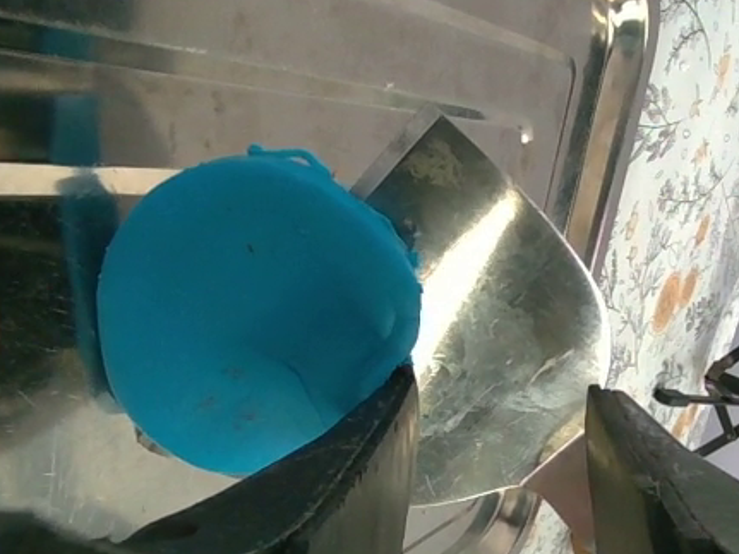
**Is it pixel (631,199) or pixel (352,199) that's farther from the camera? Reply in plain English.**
Of pixel (631,199) and pixel (352,199), the one farther from the camera is pixel (631,199).

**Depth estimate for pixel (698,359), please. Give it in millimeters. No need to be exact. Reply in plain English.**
Looking through the camera, pixel (698,359) is about 537 mm away.

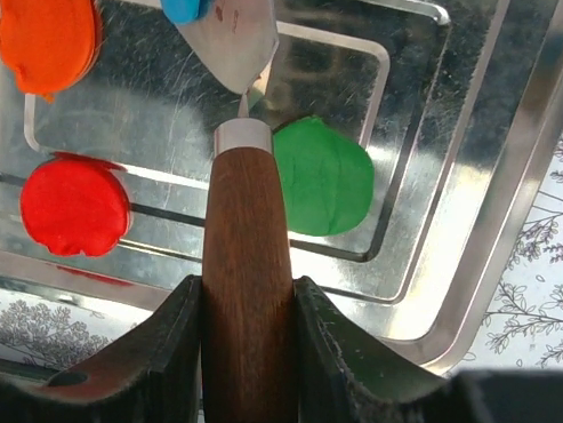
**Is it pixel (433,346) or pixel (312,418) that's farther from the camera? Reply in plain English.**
Of pixel (433,346) and pixel (312,418), the one farther from the camera is pixel (433,346).

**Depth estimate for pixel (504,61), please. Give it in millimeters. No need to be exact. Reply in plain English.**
Looking through the camera, pixel (504,61) is about 240 mm away.

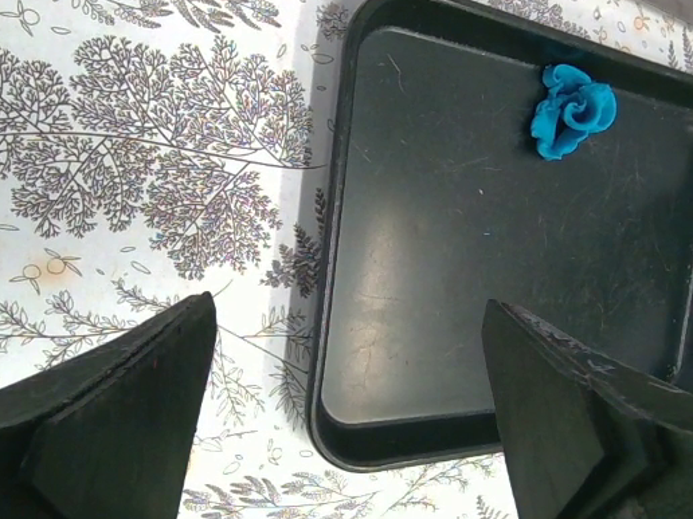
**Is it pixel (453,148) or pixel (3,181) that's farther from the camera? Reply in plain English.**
Of pixel (453,148) and pixel (3,181), the one farther from the camera is pixel (453,148).

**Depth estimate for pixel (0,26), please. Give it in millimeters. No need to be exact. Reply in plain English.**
Looking through the camera, pixel (0,26) is about 216 mm away.

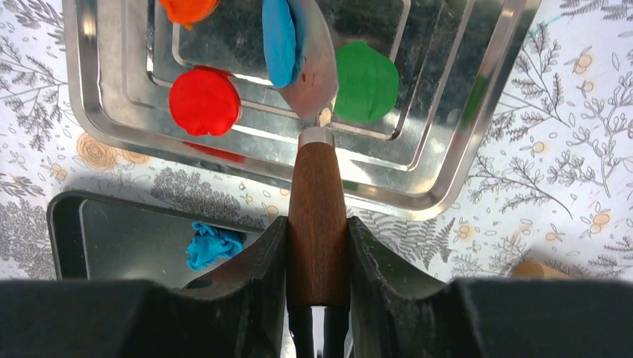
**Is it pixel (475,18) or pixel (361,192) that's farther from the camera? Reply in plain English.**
Of pixel (475,18) and pixel (361,192), the one farther from the camera is pixel (361,192).

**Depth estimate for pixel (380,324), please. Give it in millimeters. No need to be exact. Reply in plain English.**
Looking through the camera, pixel (380,324) is about 62 mm away.

